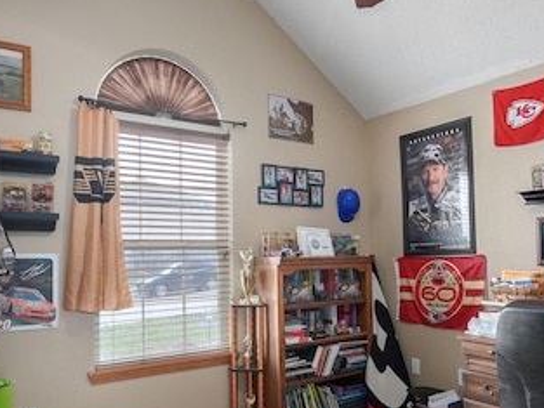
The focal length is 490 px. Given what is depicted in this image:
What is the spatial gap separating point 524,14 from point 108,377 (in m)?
3.16

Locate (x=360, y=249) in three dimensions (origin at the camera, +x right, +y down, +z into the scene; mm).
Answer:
(745, 386, 3978)

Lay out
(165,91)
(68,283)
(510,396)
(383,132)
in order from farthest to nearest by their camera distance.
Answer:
(383,132) → (165,91) → (68,283) → (510,396)

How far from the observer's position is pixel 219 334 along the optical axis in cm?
338

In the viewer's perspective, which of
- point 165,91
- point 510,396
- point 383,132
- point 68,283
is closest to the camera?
point 510,396

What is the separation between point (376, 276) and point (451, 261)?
24.0 inches

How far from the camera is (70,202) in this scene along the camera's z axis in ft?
9.51

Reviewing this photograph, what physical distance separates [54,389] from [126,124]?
5.29ft

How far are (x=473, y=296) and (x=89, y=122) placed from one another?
104 inches

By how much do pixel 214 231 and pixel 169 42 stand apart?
1.26 m

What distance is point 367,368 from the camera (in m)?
3.47

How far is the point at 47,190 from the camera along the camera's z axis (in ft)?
9.24

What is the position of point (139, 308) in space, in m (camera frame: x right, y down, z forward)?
(-0.83, 0.67, 3.12)

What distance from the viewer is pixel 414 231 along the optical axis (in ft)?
11.9

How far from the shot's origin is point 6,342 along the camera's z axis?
265 cm

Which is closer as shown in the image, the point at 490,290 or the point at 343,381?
the point at 490,290

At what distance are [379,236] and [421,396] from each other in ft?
4.24

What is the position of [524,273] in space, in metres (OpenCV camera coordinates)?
(1.49, 0.41, 2.74)

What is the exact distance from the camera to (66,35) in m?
3.01

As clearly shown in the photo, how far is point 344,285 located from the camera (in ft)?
12.0

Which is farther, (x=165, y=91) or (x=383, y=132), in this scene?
(x=383, y=132)

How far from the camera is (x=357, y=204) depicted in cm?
387
